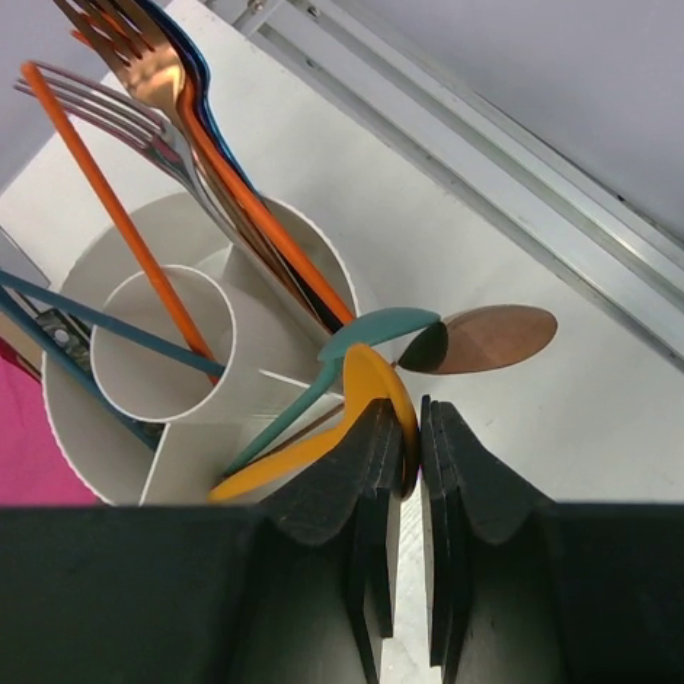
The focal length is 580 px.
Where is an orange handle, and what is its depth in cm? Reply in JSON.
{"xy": [74, 144], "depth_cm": 18.0}
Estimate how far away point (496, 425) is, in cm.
31.3
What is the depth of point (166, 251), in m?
0.29
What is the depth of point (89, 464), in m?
0.25
